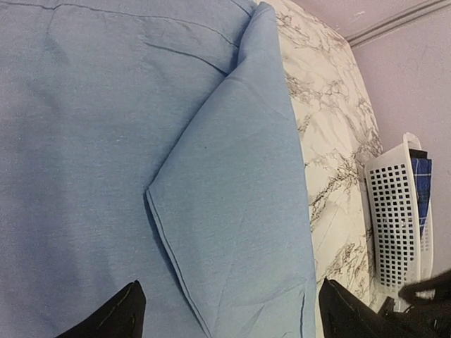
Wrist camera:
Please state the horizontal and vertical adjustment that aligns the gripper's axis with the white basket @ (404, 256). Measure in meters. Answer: Right 0.313 m and down 0.186 m.
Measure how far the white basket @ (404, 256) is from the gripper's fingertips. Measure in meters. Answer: About 0.405 m.
